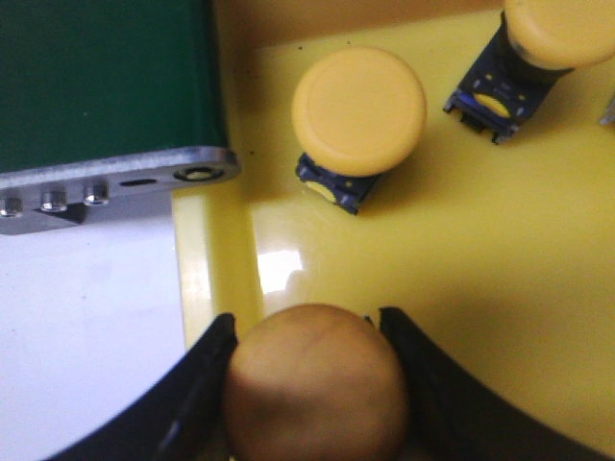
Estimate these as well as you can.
Out of pixel 150,220 and pixel 202,426, the one further from the camera is pixel 150,220.
Of pixel 451,402 and pixel 186,176, the one sitting further away is pixel 186,176.
The distance separating pixel 451,402 and pixel 472,170 is roughly 150 mm.
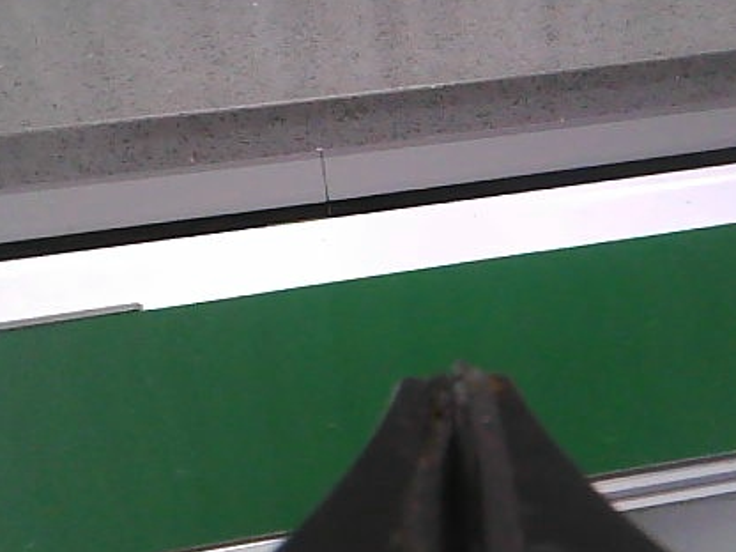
Out of pixel 319,524 and pixel 29,107, the one further from the camera is pixel 29,107.
Of pixel 496,41 and pixel 234,349, the one sitting further away is pixel 496,41.
The distance separating pixel 559,252 and pixel 64,85 is roughly 368 mm.
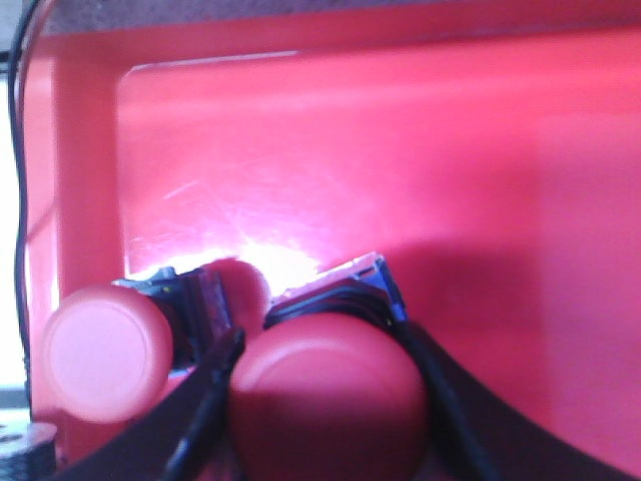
Out of pixel 419,59 and pixel 98,376, the one further from the camera is pixel 419,59.
Of pixel 141,442 and pixel 204,252, the one sitting further away is pixel 204,252.
The distance separating pixel 606,309 and pixel 141,442 is roughly 188 mm.
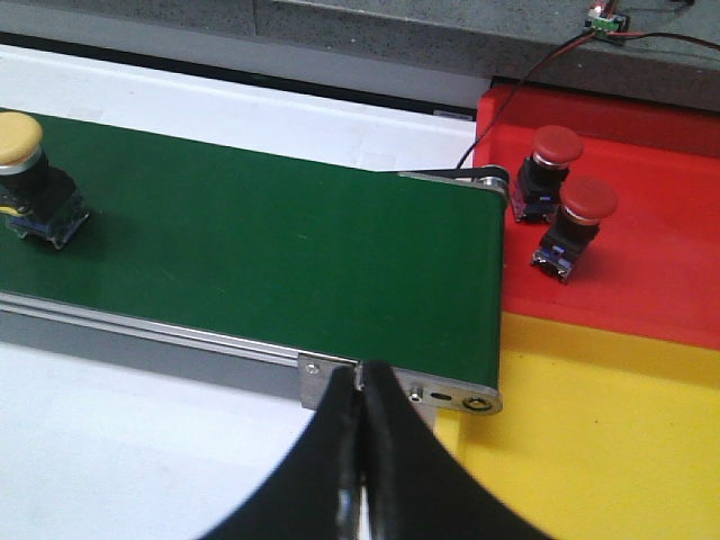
The distance separating pixel 279,180 and pixel 270,270 is roughly 76 mm.
